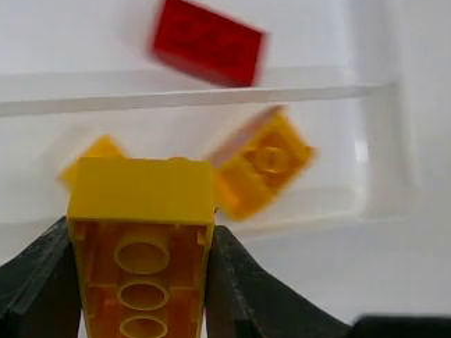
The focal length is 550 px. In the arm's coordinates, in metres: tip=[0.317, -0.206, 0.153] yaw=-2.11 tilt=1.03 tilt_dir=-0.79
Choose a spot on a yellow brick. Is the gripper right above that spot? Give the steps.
Yellow brick: pixel (142, 200)
Going straight down, the gripper lands at: (143, 234)
Error right in the picture ≈ -0.010 m
Error up in the picture ≈ 0.008 m
Picture right, in the arm's axes = (cos(yaw), sin(yaw)) = (cos(-2.11), sin(-2.11)) = (-0.513, -0.858)
Picture up, in the arm's axes = (-sin(yaw), cos(yaw)) = (0.858, -0.513)
Move = error right × picture right + error up × picture up = -0.010 × (-0.513, -0.858) + 0.008 × (0.858, -0.513) = (0.012, 0.004) m
Target = tip + move = (0.317, -0.206) + (0.012, 0.004) = (0.329, -0.202) m
Distance to move = √(0.012² + 0.004²) = 0.013 m
Lined up (within 0.02 m)? 0.013 < 0.02, so yes
